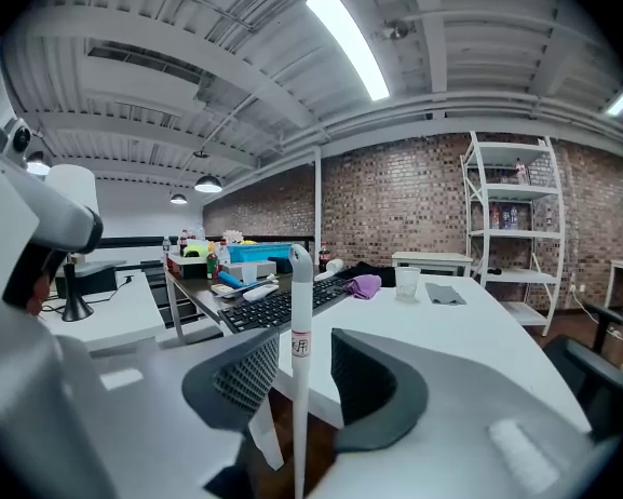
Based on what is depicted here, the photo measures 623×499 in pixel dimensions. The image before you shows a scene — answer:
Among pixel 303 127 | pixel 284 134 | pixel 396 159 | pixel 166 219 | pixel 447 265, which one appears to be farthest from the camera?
pixel 166 219

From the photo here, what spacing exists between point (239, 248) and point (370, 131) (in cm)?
253.9

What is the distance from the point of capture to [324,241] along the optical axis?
2.625 metres

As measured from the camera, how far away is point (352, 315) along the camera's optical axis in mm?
355

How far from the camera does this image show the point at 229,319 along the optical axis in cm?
28.2

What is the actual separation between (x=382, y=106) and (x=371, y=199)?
4.029ft

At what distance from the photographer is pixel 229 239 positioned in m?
1.323

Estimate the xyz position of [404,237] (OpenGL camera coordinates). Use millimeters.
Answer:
(1226, 164, -1985)

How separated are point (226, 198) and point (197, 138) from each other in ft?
7.068

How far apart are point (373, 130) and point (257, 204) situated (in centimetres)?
273.7

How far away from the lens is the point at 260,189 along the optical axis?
3470 mm

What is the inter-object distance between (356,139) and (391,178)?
0.851 m

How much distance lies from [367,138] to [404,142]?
1.786 feet

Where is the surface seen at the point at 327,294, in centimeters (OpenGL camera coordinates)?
(4.6, -12.6, -44.6)

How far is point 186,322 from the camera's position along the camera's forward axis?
1.355 metres

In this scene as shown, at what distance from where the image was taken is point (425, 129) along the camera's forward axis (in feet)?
5.441

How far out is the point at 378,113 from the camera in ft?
5.456

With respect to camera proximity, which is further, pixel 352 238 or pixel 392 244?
pixel 352 238

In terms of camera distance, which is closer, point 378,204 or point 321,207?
point 378,204

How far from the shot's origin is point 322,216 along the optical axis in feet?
8.637

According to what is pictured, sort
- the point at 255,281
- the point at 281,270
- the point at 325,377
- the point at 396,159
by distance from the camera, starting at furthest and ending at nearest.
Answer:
the point at 396,159 > the point at 281,270 > the point at 255,281 > the point at 325,377

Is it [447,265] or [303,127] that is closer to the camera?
[447,265]

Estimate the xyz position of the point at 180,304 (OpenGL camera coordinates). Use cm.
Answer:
(-154.2, -64.9, -155.8)
